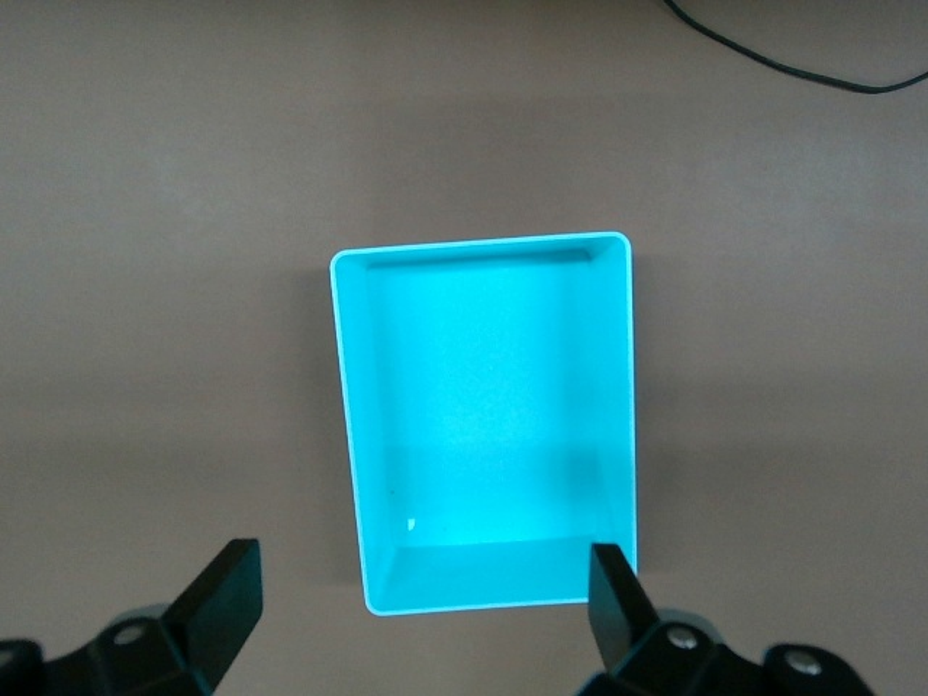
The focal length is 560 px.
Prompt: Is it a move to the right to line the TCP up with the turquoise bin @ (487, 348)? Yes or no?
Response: Yes

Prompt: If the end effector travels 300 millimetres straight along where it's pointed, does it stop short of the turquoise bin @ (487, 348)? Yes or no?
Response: Yes

